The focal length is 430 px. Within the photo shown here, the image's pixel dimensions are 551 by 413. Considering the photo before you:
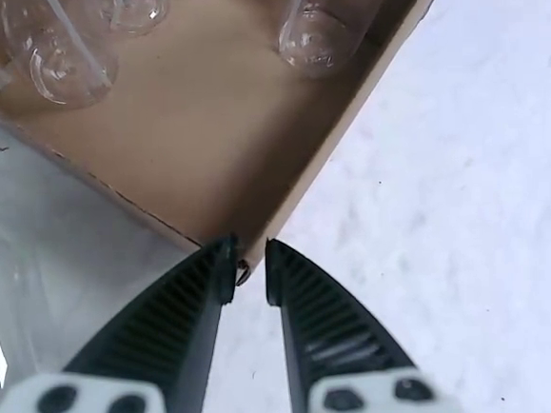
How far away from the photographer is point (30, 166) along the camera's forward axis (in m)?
0.20

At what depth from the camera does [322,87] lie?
0.23 meters

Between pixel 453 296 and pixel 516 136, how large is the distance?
4.03 inches

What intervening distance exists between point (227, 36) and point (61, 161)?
10.8 cm

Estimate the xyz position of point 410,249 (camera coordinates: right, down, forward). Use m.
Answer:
(0.067, 0.021, 0.213)

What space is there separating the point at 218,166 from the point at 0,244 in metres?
0.10

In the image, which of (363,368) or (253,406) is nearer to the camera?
(363,368)

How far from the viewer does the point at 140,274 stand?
19.0cm

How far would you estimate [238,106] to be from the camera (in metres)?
0.22

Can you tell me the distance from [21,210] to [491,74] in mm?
262

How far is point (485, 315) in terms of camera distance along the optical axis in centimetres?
20.8

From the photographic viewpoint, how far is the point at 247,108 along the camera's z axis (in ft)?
0.72

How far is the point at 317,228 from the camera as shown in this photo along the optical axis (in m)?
0.21

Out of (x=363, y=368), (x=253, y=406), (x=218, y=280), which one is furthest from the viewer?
(x=253, y=406)

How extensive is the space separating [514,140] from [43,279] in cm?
25.0

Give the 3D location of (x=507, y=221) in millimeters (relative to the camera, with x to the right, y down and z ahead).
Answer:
(121, 8, 226)

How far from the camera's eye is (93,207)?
0.642 ft

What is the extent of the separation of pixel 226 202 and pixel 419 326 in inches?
4.23

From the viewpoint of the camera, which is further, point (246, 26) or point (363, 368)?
point (246, 26)

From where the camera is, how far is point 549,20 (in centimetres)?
27.6

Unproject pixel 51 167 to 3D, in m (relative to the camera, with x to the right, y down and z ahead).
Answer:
(-0.103, -0.018, 0.198)

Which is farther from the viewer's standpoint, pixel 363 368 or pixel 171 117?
pixel 171 117

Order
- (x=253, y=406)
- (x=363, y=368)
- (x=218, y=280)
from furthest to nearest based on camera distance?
(x=253, y=406) > (x=218, y=280) > (x=363, y=368)
